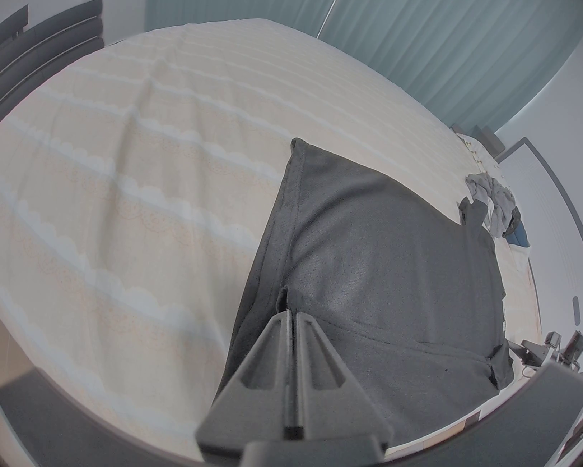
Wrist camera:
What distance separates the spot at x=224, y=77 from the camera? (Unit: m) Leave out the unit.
0.23
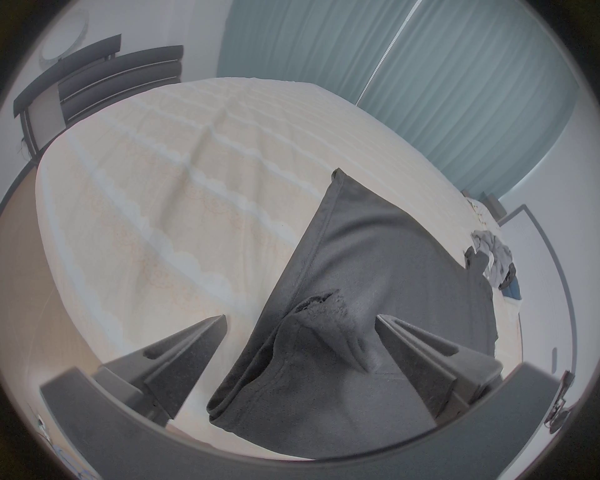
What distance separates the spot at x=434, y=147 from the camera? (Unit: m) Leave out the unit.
1.05
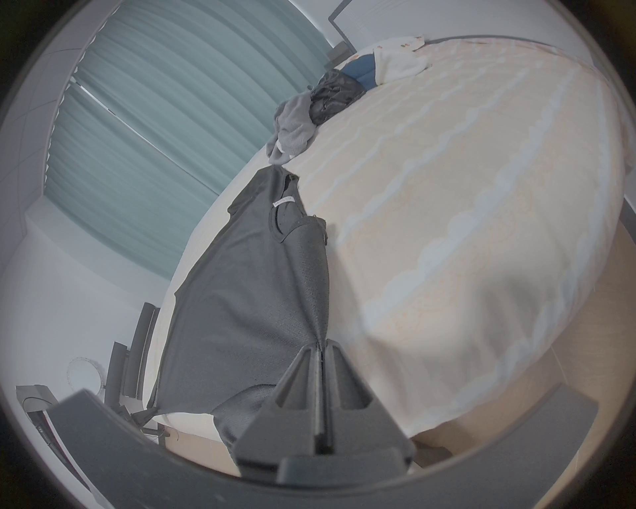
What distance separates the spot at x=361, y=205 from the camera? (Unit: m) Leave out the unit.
0.16
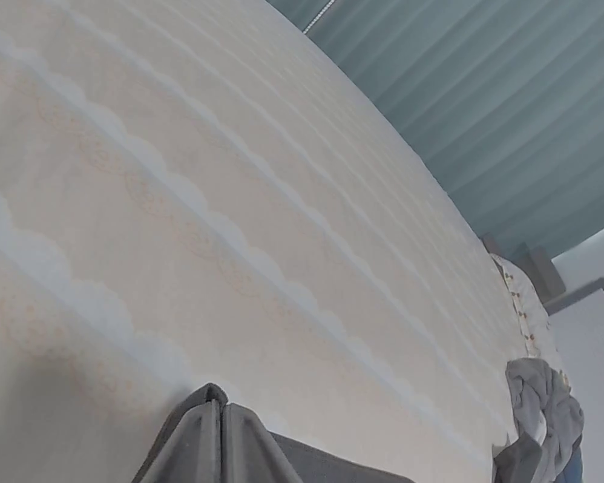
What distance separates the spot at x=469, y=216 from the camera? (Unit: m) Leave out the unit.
1.63
